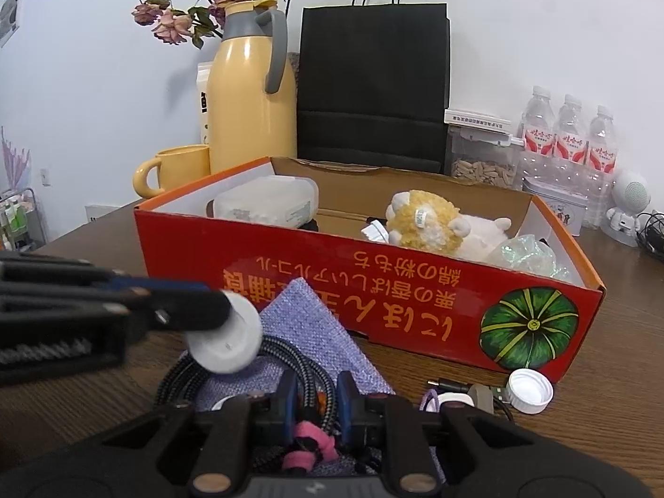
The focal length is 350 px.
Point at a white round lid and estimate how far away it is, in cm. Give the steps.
Location: (225, 349)
Edge pixels: (201, 366), (255, 307)
Span in the image = √((255 − 201)² + (366 − 307)²) = 80 px
Real span ≈ 3.9 cm
Distance = focal length × real span ÷ span in the image = 350 × 3.9 ÷ 80 = 17.1 cm
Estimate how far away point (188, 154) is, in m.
0.49
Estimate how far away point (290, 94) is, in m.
0.46
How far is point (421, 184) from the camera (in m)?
0.37
